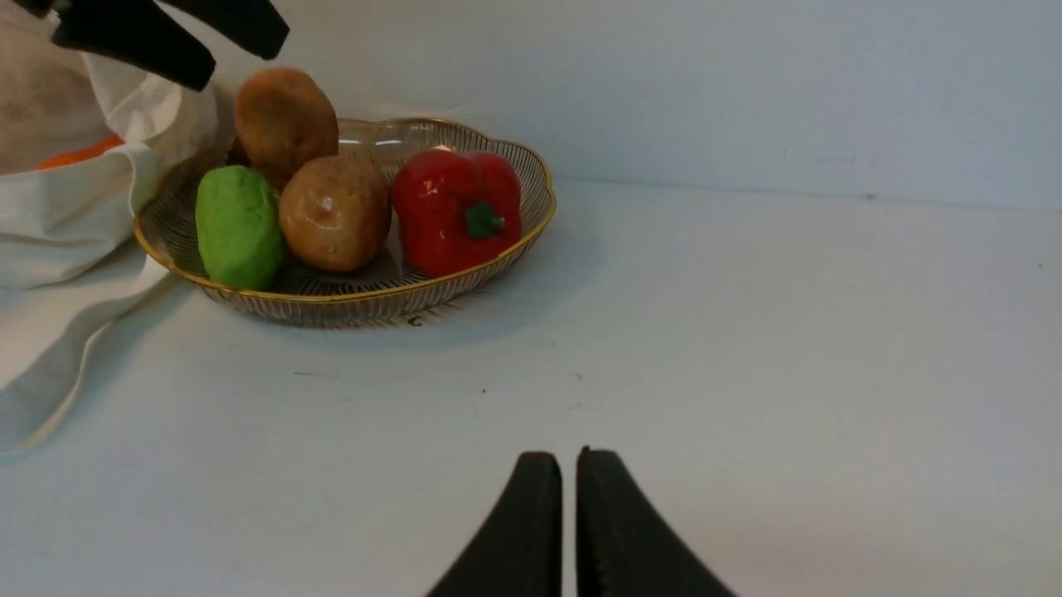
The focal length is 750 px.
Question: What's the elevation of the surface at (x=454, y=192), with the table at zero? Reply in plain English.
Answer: Measured up from the table, the surface at (x=454, y=192) is at 2.4 inches.

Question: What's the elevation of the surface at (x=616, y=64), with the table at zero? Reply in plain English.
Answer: Relative to the table, the height of the surface at (x=616, y=64) is 3.5 inches.

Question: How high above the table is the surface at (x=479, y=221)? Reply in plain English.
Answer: Relative to the table, the height of the surface at (x=479, y=221) is 1.8 inches.

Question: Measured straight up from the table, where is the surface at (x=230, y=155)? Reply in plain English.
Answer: Relative to the table, the height of the surface at (x=230, y=155) is 1.3 inches.

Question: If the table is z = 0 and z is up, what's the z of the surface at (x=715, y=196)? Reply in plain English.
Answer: Measured up from the table, the surface at (x=715, y=196) is at 0.0 inches.

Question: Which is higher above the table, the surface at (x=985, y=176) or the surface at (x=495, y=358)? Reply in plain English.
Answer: Of the surface at (x=985, y=176) and the surface at (x=495, y=358), the surface at (x=985, y=176) is higher.

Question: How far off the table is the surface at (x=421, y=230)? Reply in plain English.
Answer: Relative to the table, the height of the surface at (x=421, y=230) is 1.6 inches.

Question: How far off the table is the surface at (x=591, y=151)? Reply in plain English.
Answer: Measured up from the table, the surface at (x=591, y=151) is at 0.8 inches.

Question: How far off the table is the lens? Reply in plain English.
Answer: The lens's height over the table is 9.6 inches.

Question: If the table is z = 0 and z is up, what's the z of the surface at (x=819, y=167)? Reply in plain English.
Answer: Relative to the table, the height of the surface at (x=819, y=167) is 0.9 inches.

